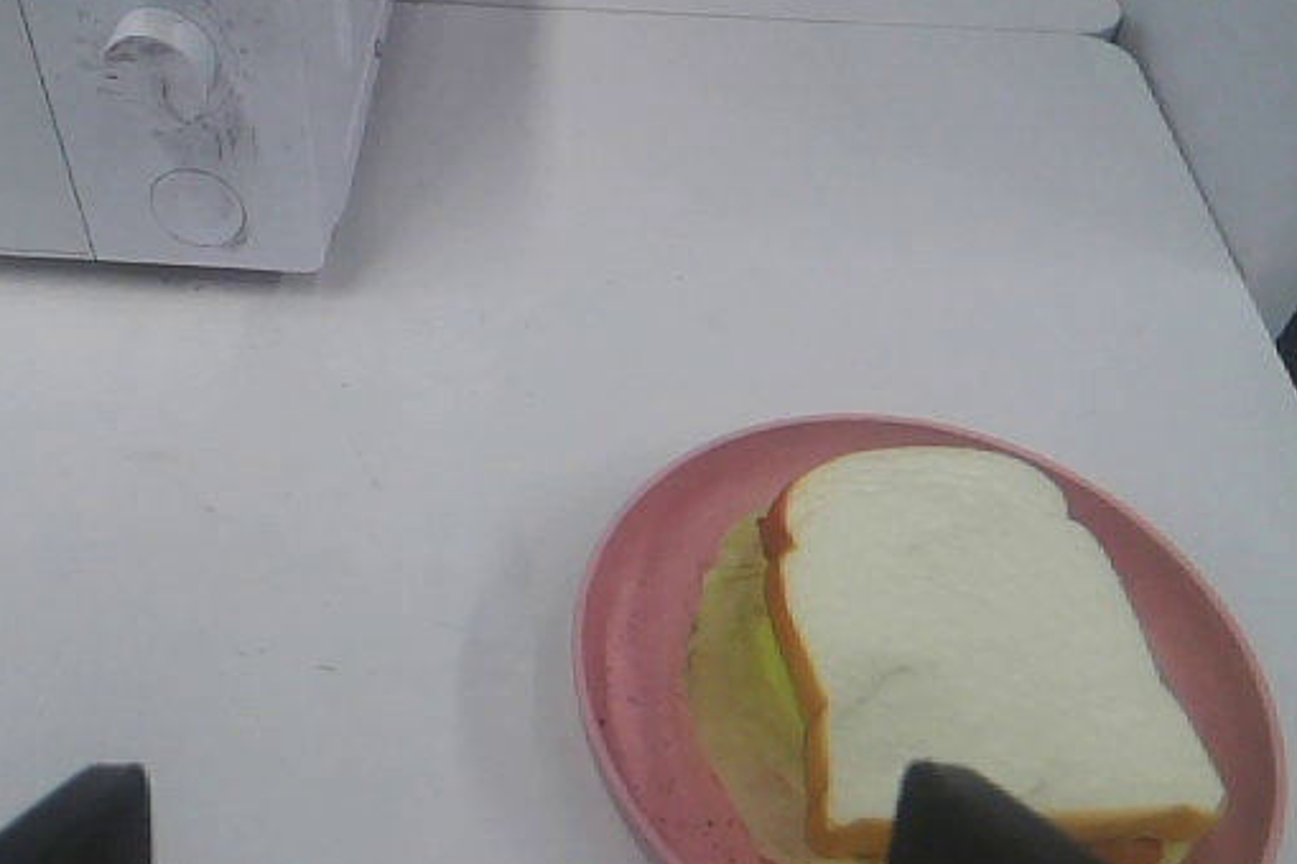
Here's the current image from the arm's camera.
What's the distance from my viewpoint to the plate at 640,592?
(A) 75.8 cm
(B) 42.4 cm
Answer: (B)
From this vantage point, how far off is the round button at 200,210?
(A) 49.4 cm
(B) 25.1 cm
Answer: (A)
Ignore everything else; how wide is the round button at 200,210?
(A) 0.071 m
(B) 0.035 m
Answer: (B)
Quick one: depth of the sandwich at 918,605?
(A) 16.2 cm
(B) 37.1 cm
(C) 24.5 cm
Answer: (B)
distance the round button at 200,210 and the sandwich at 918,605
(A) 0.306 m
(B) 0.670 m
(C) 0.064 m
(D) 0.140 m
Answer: (A)
